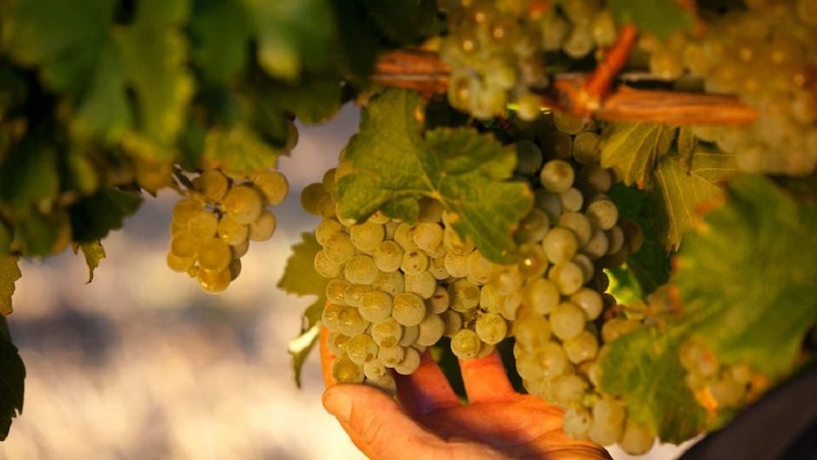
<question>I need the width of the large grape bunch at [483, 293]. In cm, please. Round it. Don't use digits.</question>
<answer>Sixteen centimetres.</answer>
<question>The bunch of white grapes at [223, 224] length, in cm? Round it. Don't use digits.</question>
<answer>Seven centimetres.</answer>
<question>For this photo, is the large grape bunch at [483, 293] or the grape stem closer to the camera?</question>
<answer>The grape stem.</answer>
